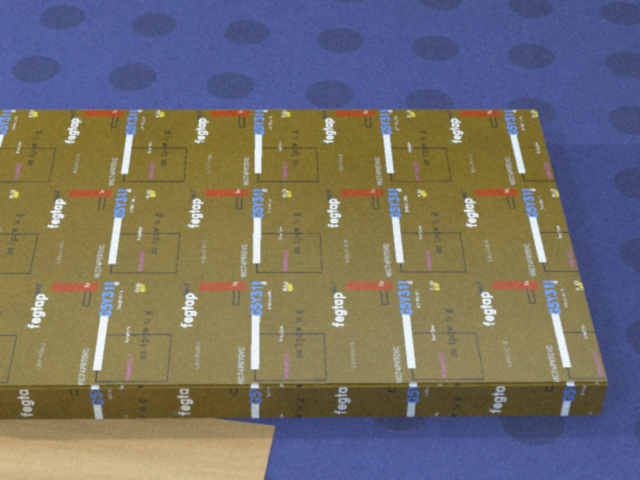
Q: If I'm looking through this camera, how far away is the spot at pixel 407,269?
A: Close to 493 millimeters.
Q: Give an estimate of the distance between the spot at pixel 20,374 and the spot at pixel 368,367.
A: Estimated: 122 millimeters.
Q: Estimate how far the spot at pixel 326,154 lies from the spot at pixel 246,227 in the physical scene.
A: About 58 millimeters, straight-line.
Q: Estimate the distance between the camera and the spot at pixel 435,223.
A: The camera is 514 millimeters from the spot at pixel 435,223.
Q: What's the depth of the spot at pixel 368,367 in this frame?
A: Close to 455 millimeters.
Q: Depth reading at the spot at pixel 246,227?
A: That's 510 millimeters.
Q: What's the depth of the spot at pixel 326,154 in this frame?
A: Approximately 547 millimeters.
